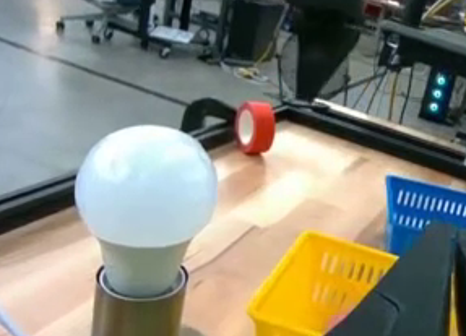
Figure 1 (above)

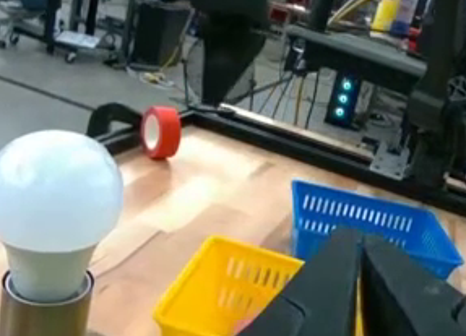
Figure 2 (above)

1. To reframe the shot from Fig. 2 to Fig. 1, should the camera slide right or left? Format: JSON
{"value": "left"}
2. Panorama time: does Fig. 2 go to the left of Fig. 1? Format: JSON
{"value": "no"}
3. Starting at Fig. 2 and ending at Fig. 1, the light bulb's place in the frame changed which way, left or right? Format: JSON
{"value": "right"}
